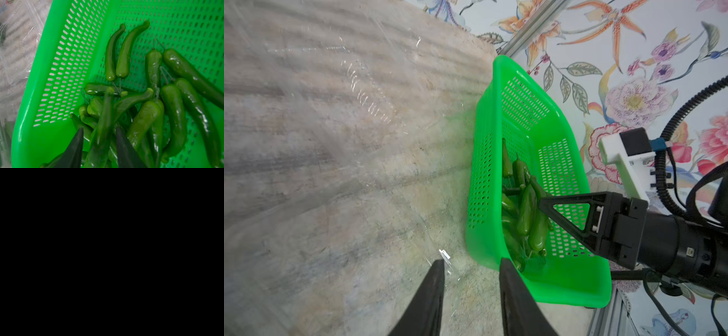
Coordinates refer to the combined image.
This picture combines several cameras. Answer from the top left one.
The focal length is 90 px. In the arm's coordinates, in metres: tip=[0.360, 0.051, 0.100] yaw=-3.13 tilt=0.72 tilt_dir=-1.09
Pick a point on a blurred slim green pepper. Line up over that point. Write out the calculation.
Blurred slim green pepper: pixel (105, 110)
Going straight down, the gripper lands at: (99, 134)
Gap right in the picture ≈ 0.004 m
Gap up in the picture ≈ 0.021 m
Picture right, in the arm's axes = (cos(yaw), sin(yaw)) = (cos(-3.13), sin(-3.13)) = (-1.000, -0.012)
Picture up, in the arm's axes = (-sin(yaw), cos(yaw)) = (0.012, -1.000)
Move = gap right × picture right + gap up × picture up = 0.004 × (-1.000, -0.012) + 0.021 × (0.012, -1.000) = (-0.004, -0.021) m
Target = tip + move = (0.360, 0.051) + (-0.004, -0.021) = (0.356, 0.030) m
Length of the move = √((-0.004)² + (-0.021)²) = 0.021 m
Lined up before moving (within 0.02 m)? 0.021 ≥ 0.02, so no
